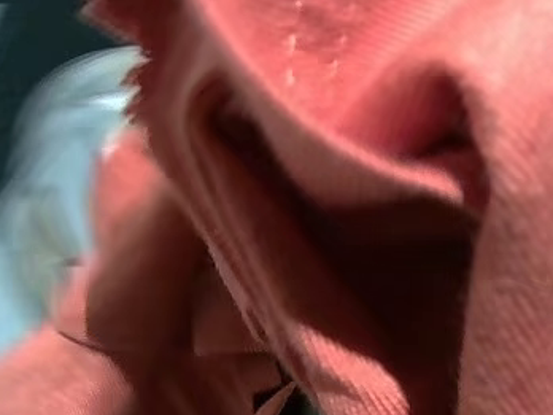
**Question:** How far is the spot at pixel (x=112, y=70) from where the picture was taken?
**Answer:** 13.9 in.

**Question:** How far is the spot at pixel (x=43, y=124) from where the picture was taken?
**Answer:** 15.2 in.

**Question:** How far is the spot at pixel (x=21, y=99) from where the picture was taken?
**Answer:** 15.5 in.

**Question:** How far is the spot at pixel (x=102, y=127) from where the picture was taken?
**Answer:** 13.9 in.

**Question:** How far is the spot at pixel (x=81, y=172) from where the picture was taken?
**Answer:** 14.2 in.

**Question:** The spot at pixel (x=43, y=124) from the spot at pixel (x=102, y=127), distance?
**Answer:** 2.2 in.

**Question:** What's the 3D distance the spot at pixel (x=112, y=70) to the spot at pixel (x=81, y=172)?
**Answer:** 2.3 in.

